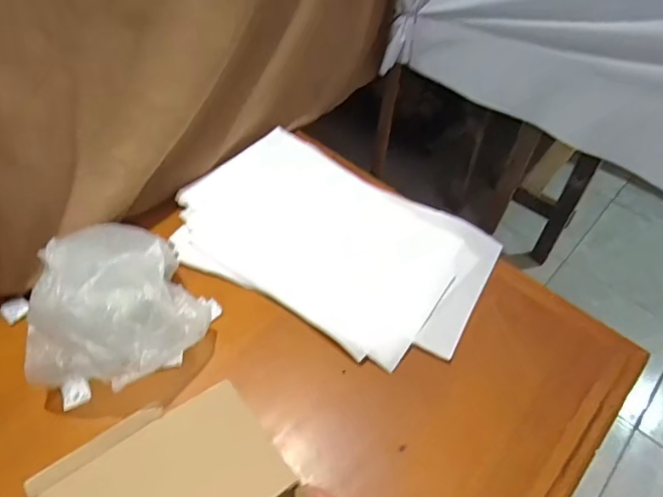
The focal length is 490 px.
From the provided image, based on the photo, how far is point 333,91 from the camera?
2.931 feet

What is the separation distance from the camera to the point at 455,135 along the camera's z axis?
163.6cm

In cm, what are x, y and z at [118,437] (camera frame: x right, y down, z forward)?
(-20.5, 18.2, 47.3)

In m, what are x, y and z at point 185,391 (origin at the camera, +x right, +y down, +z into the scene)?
(-0.172, 0.169, 0.581)

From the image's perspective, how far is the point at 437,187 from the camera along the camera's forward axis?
5.857 ft

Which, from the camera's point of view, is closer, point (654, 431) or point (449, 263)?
point (449, 263)

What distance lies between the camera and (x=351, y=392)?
581 mm

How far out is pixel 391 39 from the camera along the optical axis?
3.161 ft

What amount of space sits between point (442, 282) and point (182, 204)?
39.4cm

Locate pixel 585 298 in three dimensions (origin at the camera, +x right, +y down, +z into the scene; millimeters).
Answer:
(881, 172, 1696)

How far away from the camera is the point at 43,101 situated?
1.732 ft

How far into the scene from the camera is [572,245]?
1.647 m

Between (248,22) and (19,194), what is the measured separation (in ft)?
1.207

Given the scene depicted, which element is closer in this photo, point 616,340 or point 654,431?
point 616,340

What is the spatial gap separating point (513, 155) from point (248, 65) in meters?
0.925

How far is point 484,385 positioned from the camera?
602 millimetres

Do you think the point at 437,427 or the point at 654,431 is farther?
the point at 654,431

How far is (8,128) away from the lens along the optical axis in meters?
0.508

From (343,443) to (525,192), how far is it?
1143 millimetres

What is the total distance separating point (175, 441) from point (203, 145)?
424 mm

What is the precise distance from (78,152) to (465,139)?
120.7cm

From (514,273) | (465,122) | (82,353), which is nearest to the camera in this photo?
(82,353)

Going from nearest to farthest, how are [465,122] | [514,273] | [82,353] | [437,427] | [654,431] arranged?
[82,353], [437,427], [514,273], [654,431], [465,122]
